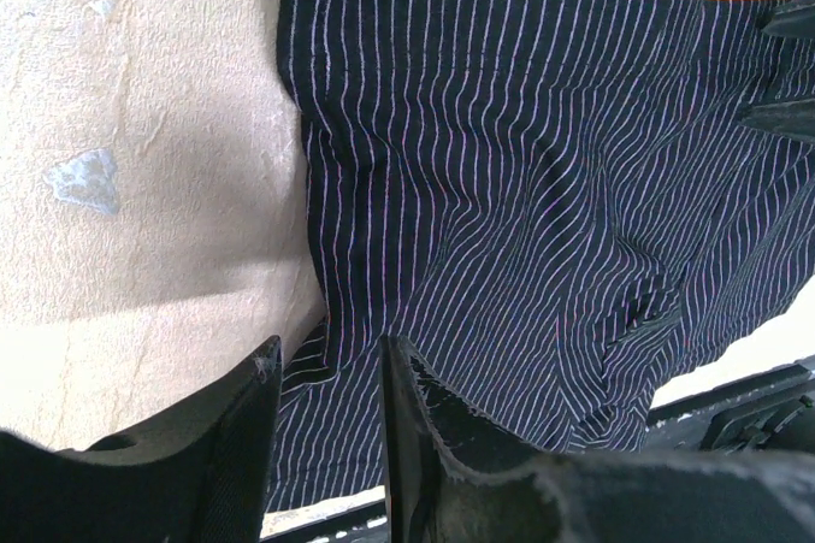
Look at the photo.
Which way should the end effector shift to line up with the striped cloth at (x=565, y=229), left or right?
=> right
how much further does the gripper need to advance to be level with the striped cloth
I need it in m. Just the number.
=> 0.064
